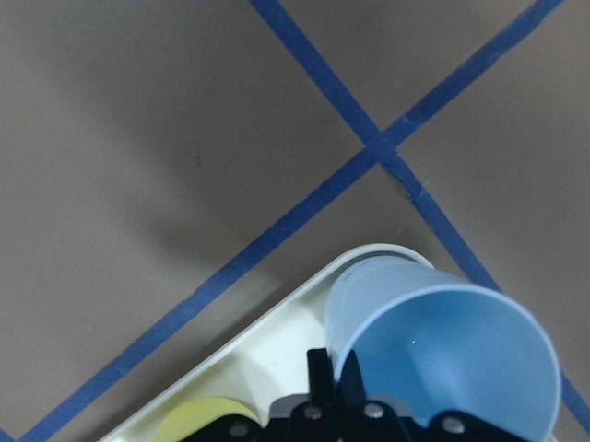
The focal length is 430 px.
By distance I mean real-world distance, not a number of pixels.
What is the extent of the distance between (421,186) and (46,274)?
18.5 cm

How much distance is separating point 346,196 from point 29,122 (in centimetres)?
14.7

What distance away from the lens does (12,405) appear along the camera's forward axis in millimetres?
212

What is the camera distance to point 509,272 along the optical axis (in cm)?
22.7

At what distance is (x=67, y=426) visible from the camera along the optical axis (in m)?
0.217

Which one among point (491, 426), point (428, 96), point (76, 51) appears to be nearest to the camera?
point (491, 426)

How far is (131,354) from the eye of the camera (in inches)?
8.39

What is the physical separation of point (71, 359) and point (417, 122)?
205 millimetres

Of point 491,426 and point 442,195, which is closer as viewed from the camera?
point 491,426

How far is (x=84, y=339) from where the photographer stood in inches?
8.23

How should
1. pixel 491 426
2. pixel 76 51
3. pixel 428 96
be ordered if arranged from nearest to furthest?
pixel 491 426, pixel 76 51, pixel 428 96

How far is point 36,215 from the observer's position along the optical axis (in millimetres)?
196

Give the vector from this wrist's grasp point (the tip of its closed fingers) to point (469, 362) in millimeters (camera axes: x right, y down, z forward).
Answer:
(59, 1, 17)

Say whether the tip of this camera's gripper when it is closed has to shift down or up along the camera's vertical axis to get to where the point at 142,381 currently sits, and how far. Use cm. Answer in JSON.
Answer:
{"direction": "down", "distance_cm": 2.3}

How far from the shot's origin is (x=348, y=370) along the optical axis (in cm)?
13.9

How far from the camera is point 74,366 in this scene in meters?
0.211

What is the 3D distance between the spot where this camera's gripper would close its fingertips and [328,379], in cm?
2.7

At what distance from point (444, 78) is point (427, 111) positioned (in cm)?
1.7

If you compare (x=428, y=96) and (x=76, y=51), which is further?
(x=428, y=96)

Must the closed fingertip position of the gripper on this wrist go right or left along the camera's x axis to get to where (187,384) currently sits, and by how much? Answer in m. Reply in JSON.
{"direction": "left", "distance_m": 0.068}

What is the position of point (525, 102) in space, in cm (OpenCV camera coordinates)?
(11.2, -5.9, 21.0)

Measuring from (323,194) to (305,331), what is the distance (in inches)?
2.76

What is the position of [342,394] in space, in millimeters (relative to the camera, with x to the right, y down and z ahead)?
(13, 51, 127)

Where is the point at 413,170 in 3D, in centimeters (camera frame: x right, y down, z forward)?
(5.7, -2.6, 21.1)

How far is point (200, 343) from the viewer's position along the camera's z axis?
8.51 inches

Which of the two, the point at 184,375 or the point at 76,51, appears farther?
the point at 184,375

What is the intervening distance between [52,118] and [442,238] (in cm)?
19.3
